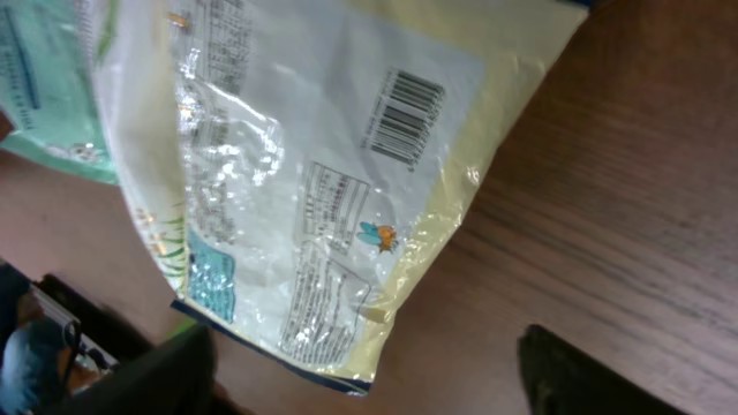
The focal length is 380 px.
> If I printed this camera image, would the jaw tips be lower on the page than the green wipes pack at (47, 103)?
Yes.
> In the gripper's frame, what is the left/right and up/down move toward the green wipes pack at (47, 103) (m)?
Left 0.177 metres, up 0.038 metres.
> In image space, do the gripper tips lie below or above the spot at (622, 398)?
Above.
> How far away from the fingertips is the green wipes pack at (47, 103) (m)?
0.228 metres.
